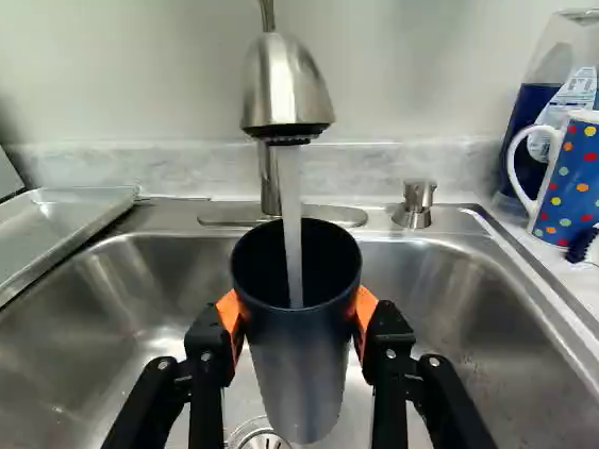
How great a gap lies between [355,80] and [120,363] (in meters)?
0.550

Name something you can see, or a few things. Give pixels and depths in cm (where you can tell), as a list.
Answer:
- dark cup (303, 379)
- sink basin (157, 300): 39.5 cm
- shallow metal tray (43, 236): 35.8 cm
- faucet (286, 88): 12.5 cm
- soap pump (416, 203): 34.4 cm
- polka-dot mug (584, 178): 27.0 cm

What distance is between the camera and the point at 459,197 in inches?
16.59

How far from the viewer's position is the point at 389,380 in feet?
0.345

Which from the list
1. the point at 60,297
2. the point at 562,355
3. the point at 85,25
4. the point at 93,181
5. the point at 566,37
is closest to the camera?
the point at 562,355

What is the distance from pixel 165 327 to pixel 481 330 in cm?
45.9

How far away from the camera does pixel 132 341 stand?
15.14 inches

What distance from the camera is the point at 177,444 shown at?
1.007ft

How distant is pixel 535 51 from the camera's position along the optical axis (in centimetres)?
34.9

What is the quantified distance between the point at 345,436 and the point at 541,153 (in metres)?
0.432

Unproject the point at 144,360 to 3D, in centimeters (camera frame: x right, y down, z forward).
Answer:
(-25.0, 21.8, 38.5)

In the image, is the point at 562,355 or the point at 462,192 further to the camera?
the point at 462,192

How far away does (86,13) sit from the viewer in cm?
37.3

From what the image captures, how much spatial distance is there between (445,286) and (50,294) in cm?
48.2

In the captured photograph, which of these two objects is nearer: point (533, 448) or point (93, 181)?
point (533, 448)

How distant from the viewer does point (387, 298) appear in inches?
14.33

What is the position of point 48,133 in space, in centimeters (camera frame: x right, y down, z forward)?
(-45.9, -16.6, 46.4)

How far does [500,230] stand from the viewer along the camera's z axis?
34.4cm
